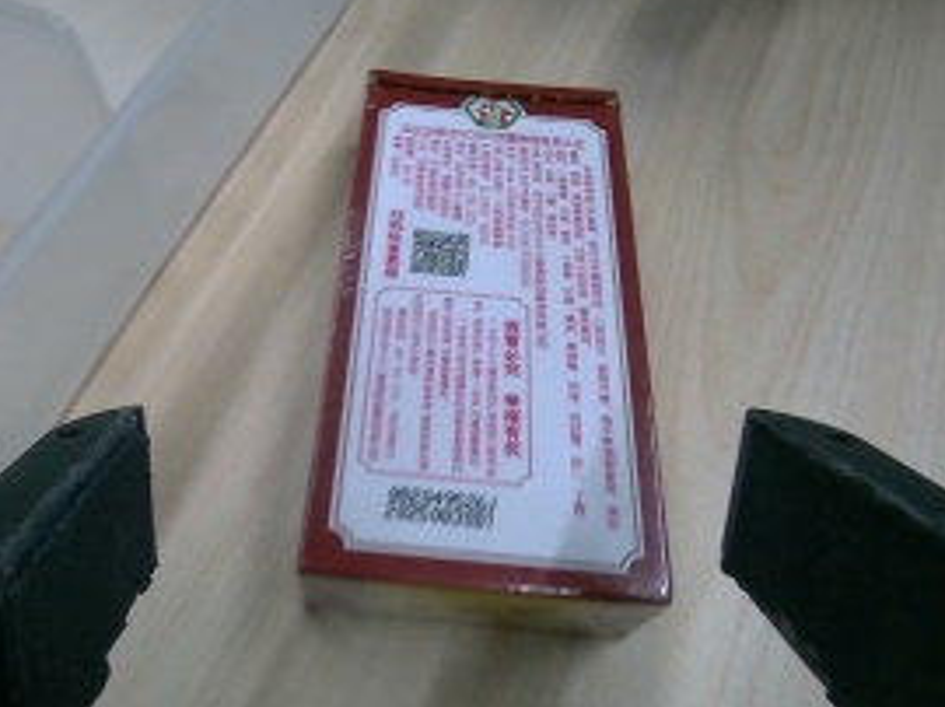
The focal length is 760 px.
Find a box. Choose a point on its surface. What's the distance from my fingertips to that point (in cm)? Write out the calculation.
Where the fingertips would meet: pixel (443, 446), depth ≈ 11.2 cm
Box: pixel (484, 495), depth ≈ 12.3 cm
Ahead = object depth - fingertip depth = 12.3 - 11.2 = 1.1 cm
Right of the fingertips ≈ 0.8 cm
Down from the fingertips ≈ 0.9 cm
Distance = sqrt(ahead^2 + right^2 + down^2) = sqrt(1.1^2 + 0.8^2 + 0.9^2) = 1.6 cm
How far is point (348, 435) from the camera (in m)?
0.127
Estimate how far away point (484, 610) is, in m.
0.126
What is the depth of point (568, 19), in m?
0.228
